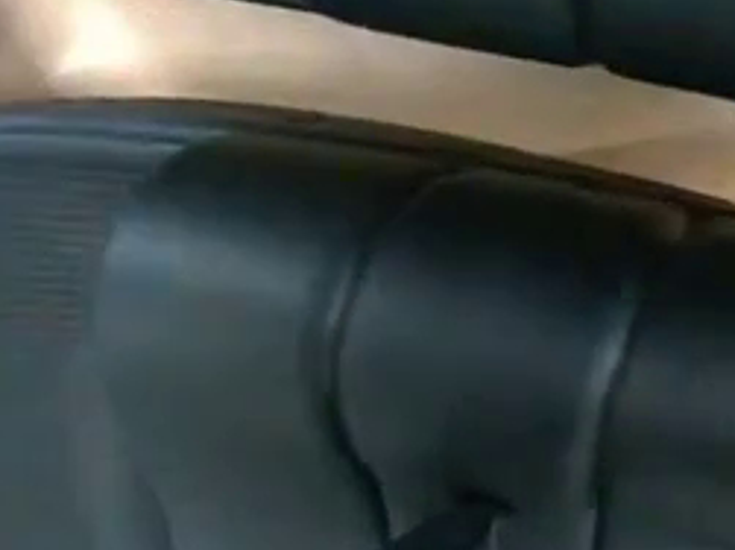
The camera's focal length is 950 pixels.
Comparing the surface at (733, 513) with the surface at (60, 267), the object at greater depth is the surface at (60, 267).
In this image, the depth of the surface at (431, 361) is roughly 10 cm.
From the viewpoint of this photo, the surface at (628, 238) is 9 cm away.
